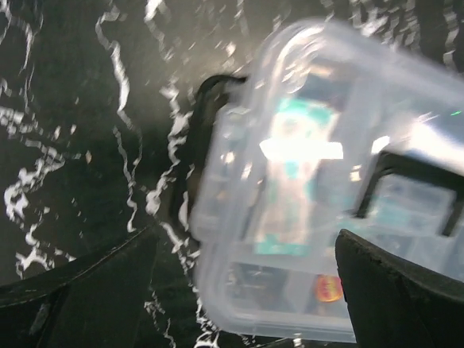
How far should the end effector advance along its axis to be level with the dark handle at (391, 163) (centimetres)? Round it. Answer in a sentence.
For the fingertips to be even with the dark handle at (391, 163), the arm must advance 4 cm.
